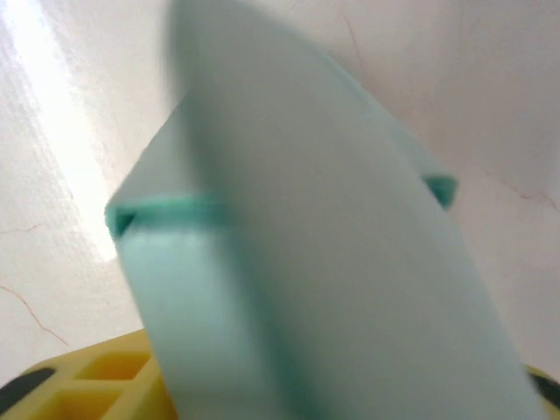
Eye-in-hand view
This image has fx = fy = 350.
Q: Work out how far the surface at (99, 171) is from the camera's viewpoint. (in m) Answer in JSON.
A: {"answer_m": 0.150}
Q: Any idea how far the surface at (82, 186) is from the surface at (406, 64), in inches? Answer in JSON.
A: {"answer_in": 6.0}
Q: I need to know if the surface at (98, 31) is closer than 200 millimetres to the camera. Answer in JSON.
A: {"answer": true}
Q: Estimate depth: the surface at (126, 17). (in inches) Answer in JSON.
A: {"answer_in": 4.9}
